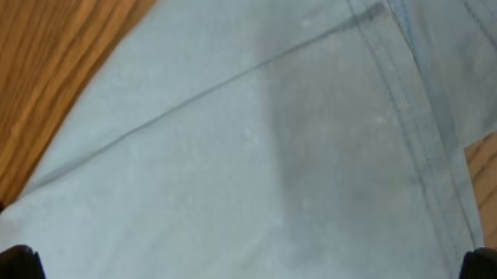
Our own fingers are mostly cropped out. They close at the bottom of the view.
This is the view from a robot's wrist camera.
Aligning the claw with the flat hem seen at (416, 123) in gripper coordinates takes 3 inches right and 1 inch down.
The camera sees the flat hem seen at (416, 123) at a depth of 8 inches.
